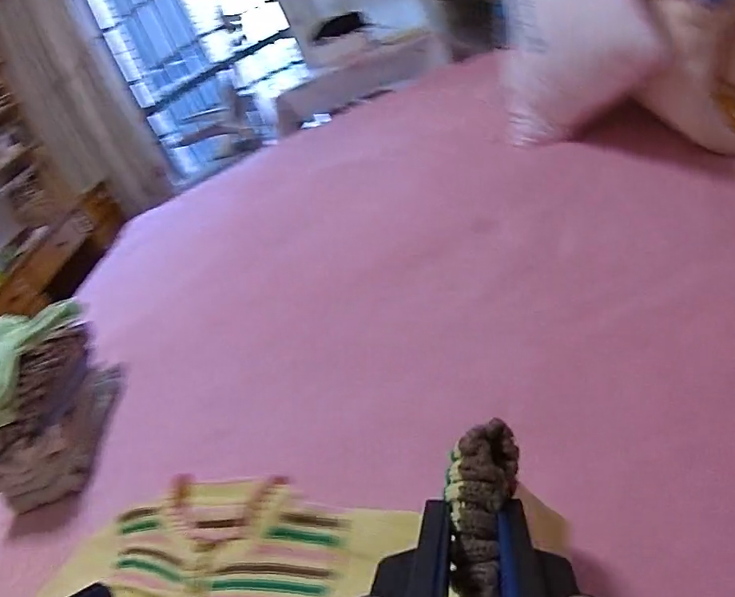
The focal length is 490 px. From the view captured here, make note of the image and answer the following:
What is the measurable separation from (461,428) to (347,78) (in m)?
1.611

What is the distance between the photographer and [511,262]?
0.511 metres

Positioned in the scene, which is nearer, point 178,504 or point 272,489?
point 272,489

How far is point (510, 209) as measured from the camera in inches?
23.72

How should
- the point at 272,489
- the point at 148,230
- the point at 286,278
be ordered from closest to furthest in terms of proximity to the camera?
the point at 272,489, the point at 286,278, the point at 148,230

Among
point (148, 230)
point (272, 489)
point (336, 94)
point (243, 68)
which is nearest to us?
point (272, 489)

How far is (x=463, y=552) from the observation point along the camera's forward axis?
0.095 m

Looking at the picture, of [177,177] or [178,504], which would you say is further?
[177,177]

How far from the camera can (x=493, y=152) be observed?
0.776 m

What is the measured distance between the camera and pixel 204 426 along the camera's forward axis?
52.0 cm

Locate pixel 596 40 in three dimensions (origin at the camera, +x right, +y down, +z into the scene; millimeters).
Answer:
(248, -324, 484)

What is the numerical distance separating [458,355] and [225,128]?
185.9 cm

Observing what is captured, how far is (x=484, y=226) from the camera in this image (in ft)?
1.949

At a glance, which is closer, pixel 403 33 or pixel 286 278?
pixel 286 278

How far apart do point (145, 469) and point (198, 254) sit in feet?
1.831

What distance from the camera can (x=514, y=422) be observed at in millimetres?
348

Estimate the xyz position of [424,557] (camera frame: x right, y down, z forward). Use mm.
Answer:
(10, 51, 87)

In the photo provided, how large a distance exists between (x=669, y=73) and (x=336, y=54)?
1.608 m

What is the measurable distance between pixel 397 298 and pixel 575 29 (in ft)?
1.326

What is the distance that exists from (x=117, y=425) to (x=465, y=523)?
0.655 metres

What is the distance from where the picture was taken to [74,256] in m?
2.137

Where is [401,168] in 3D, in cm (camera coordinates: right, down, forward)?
(5.4, -23.7, 86.6)

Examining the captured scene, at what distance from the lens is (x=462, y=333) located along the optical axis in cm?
45.3
